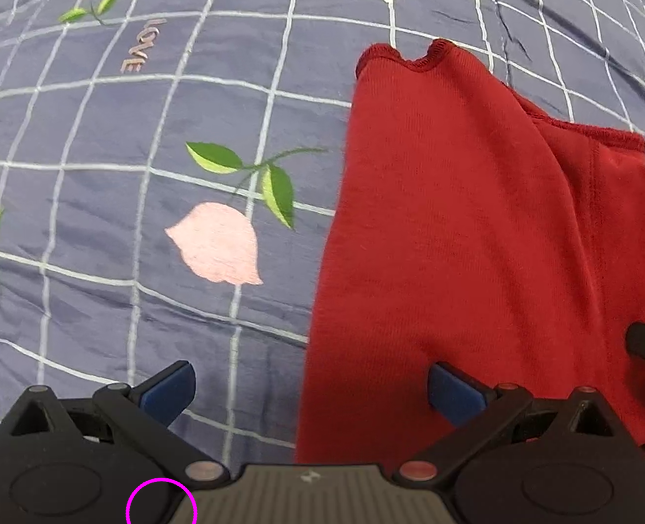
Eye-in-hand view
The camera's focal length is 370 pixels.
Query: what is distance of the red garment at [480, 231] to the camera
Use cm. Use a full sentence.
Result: The camera depth at the red garment at [480, 231] is 17.2 centimetres.
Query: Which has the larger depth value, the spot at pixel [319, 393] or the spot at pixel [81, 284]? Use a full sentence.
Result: When the spot at pixel [319, 393] and the spot at pixel [81, 284] are compared by camera distance, the farther is the spot at pixel [81, 284].
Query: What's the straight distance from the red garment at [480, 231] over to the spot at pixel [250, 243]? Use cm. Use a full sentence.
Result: Between the red garment at [480, 231] and the spot at pixel [250, 243], the distance is 11.9 centimetres.
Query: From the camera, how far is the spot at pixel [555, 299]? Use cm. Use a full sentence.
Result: The camera depth at the spot at pixel [555, 299] is 16.8 centimetres.
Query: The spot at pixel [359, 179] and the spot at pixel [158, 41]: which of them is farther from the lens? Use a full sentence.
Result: Measured from the camera, the farther of the spot at pixel [359, 179] and the spot at pixel [158, 41] is the spot at pixel [158, 41].
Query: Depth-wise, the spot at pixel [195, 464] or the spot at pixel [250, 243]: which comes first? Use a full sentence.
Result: Comparing the spot at pixel [195, 464] with the spot at pixel [250, 243], the nearer to the camera is the spot at pixel [195, 464].
